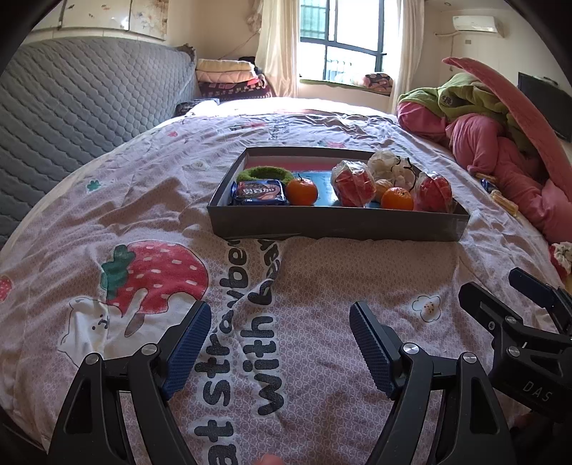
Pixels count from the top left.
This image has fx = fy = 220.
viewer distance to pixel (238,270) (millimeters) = 178
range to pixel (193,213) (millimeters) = 250
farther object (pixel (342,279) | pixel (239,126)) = pixel (239,126)
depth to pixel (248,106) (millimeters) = 912
